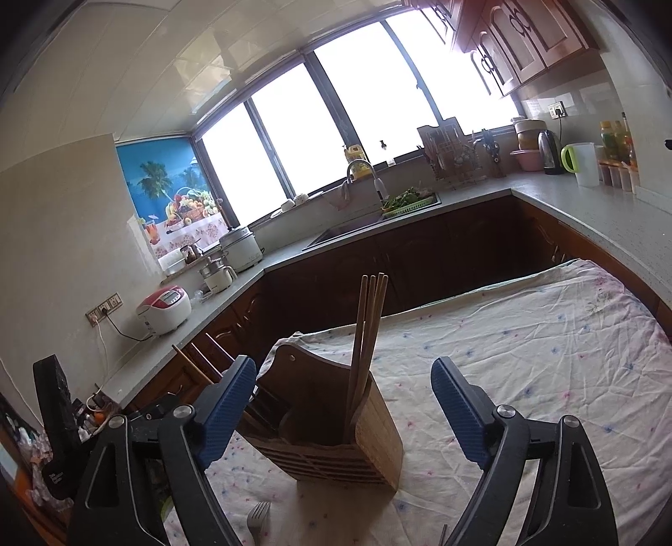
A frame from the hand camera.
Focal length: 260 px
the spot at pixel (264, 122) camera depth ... 70.9 inches
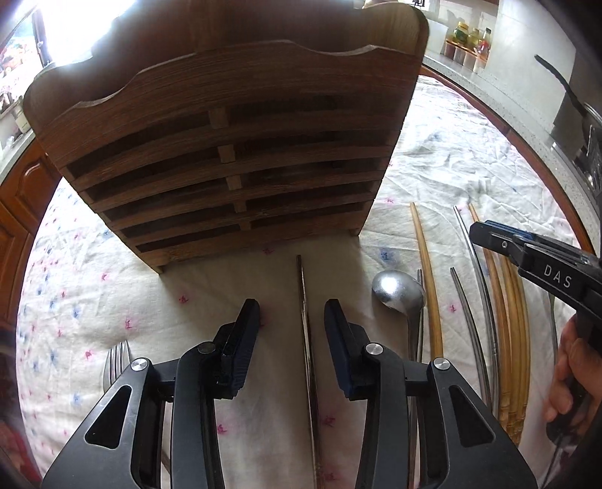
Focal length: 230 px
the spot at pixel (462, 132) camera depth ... 9.6 inches
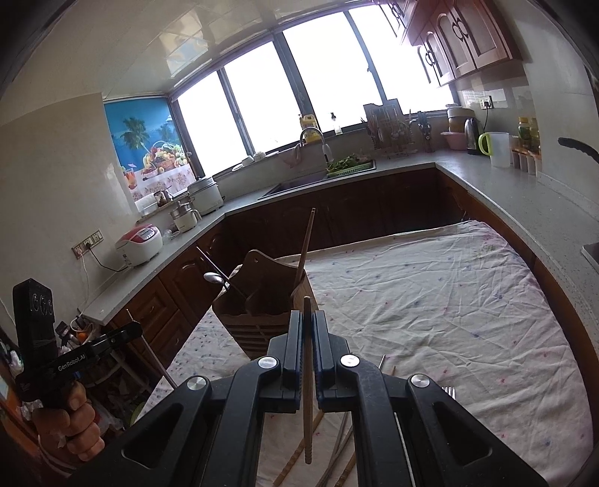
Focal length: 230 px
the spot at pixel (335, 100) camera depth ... 63.1 inches
